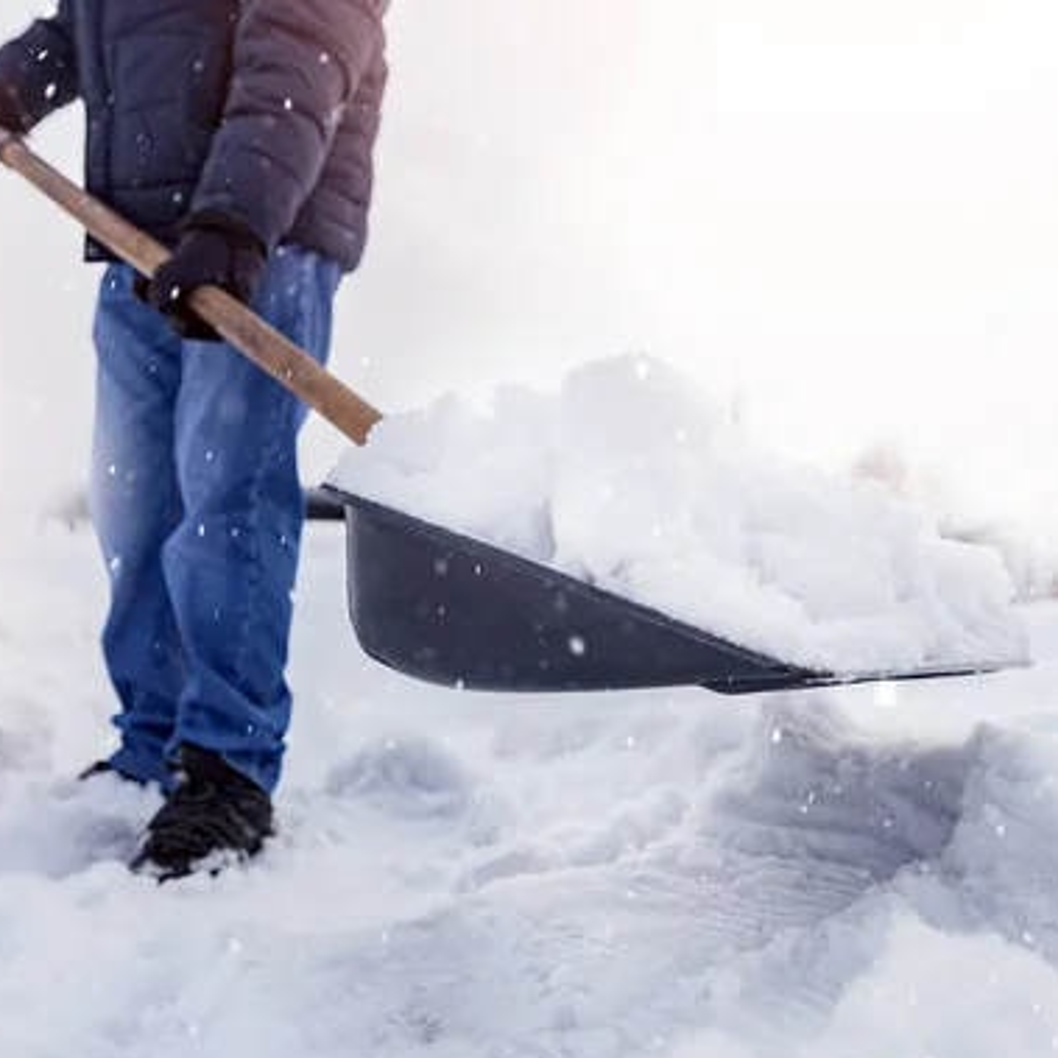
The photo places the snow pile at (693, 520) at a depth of 1.60 m.
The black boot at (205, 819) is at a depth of 1.90 m.
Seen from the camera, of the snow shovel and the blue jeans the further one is the blue jeans.
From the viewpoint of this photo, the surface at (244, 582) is 2.04 m away.
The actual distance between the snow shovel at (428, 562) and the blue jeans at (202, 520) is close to 0.46 m.
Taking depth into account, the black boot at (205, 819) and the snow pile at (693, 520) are 0.72 m apart.
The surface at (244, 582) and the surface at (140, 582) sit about 0.28 m from each other.
